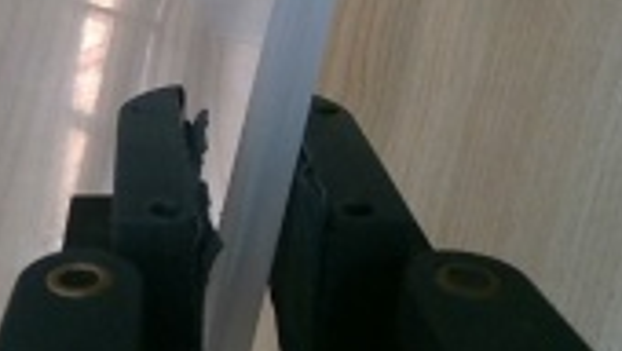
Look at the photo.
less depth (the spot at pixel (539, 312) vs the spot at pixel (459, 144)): spot at pixel (539, 312)
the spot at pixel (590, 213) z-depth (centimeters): 18
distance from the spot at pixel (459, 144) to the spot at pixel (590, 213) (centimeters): 3
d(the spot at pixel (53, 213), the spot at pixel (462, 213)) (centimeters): 9
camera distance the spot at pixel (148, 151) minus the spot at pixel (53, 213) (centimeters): -8
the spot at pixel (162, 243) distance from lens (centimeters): 8
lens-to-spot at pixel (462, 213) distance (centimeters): 18
